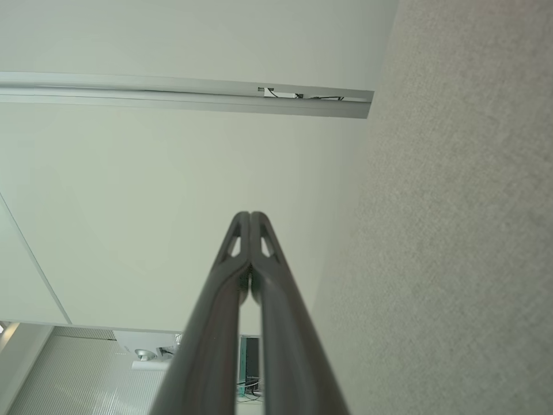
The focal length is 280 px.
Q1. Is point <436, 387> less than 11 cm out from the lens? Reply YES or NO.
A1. NO

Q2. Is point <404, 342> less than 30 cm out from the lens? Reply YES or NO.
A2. YES

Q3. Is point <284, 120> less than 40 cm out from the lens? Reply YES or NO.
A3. NO

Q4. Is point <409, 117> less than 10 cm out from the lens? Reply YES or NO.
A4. NO

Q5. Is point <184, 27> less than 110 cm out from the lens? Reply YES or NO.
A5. YES

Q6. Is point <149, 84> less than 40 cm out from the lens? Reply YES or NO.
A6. NO

